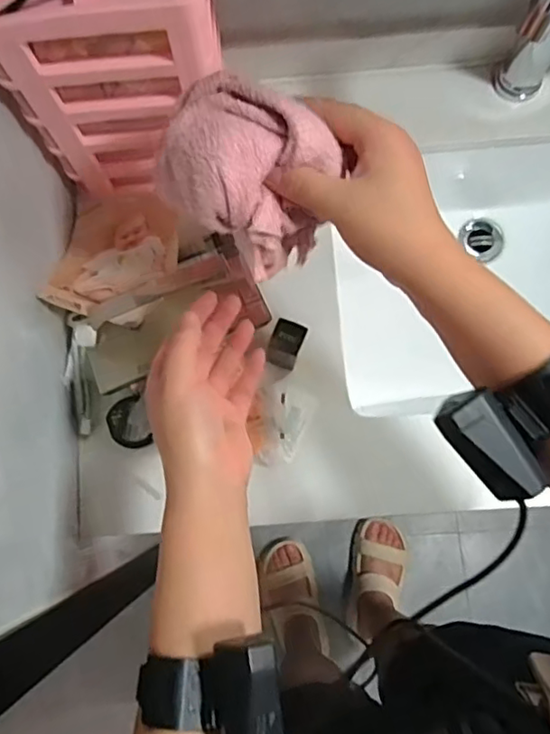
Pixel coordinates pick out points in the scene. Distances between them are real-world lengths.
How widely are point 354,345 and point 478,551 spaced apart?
27.44 inches

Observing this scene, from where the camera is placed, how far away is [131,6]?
0.386m

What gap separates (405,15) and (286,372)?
0.402 metres

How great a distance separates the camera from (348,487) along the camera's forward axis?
584 millimetres

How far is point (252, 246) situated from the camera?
1.288 feet

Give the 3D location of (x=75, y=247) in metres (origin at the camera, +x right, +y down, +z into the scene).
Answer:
(-0.207, -0.123, 0.604)

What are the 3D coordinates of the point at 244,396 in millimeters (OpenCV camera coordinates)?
(-26, 24, 483)

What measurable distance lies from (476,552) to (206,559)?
1.126 meters

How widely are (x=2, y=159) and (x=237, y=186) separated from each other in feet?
0.756

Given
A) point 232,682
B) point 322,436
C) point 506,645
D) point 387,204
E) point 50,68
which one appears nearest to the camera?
point 232,682

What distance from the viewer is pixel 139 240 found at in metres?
0.598

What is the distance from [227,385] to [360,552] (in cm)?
96.4

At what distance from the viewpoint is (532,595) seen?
1336 mm

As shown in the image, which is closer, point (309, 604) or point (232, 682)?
point (232, 682)

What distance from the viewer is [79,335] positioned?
57.2 centimetres

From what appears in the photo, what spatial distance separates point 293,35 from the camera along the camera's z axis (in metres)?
0.634

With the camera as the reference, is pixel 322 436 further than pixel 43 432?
Yes

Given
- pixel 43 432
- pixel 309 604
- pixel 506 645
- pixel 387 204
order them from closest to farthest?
pixel 387 204, pixel 43 432, pixel 506 645, pixel 309 604

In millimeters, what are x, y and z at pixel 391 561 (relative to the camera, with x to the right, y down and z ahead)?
(250, 419, 1306)

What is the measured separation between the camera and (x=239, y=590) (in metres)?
0.380

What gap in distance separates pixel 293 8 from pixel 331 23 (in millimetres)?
44

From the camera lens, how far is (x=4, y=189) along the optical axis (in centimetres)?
47.6

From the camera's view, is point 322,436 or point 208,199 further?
point 322,436
